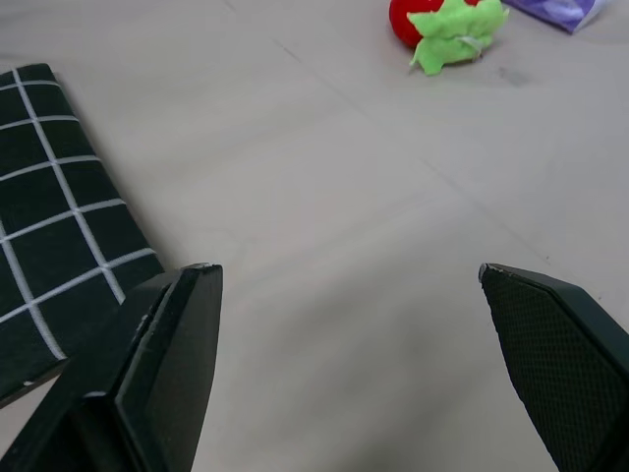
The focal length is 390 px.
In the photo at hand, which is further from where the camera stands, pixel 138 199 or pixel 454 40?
pixel 454 40

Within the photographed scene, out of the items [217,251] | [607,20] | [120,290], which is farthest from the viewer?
[607,20]

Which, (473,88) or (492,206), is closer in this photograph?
(492,206)

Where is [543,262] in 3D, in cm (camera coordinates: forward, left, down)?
(24.3, -14.8, 1.7)

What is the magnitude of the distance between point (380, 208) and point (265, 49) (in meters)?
0.178

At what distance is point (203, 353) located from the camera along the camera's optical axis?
0.079m

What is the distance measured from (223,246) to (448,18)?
248 mm

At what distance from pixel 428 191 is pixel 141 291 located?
0.229 m

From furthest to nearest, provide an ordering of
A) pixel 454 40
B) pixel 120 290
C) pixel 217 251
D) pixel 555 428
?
pixel 454 40 → pixel 217 251 → pixel 120 290 → pixel 555 428

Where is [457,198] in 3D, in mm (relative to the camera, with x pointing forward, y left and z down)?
(266, -102, -26)

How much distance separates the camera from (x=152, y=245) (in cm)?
22.6

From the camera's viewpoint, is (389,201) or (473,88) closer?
(389,201)

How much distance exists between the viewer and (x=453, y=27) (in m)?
0.302

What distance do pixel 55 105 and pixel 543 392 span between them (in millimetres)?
300

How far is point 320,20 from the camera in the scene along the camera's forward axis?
354 millimetres

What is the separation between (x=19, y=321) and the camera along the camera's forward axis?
0.563 ft

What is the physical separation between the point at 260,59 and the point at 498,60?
214 millimetres

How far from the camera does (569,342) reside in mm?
67

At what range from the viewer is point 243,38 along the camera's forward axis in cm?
32.9

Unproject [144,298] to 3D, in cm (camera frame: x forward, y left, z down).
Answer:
(7.0, 3.0, 1.1)

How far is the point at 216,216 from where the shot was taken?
238 mm

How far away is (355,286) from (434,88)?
0.199m

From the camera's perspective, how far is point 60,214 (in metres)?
0.202
